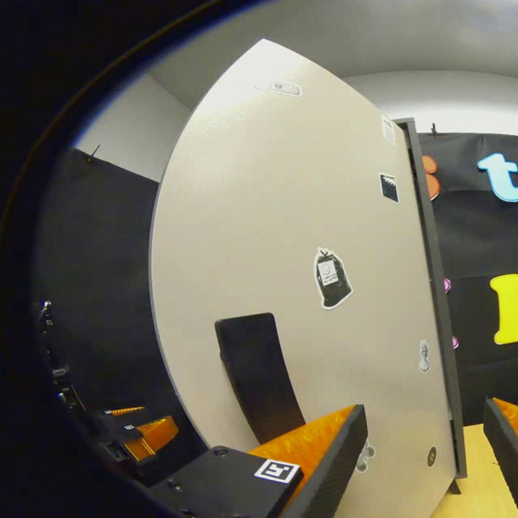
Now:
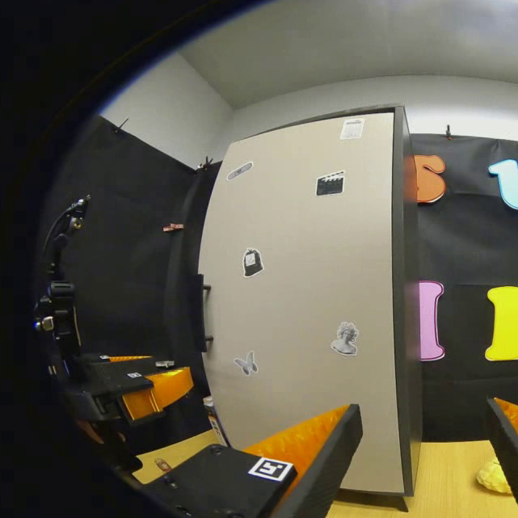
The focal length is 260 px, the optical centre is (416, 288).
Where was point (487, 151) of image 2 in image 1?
[474, 147]
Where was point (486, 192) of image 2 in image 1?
[477, 188]
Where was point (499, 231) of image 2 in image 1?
[493, 223]
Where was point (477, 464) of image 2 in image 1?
hidden
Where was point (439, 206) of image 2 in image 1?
[435, 205]
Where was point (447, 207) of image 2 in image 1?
[442, 205]
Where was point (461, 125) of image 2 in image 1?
[439, 118]
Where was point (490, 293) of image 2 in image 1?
[493, 283]
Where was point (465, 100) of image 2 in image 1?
[439, 92]
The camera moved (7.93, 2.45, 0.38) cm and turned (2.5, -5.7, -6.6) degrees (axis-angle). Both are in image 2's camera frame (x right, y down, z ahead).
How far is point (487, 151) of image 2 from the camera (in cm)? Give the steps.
Match in image 1: (474, 147)
Lens distortion: too large to triangulate
Depth ≈ 71.7 cm
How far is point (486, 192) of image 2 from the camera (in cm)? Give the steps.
Match in image 1: (477, 188)
Lens distortion: too large to triangulate
Depth ≈ 69.0 cm
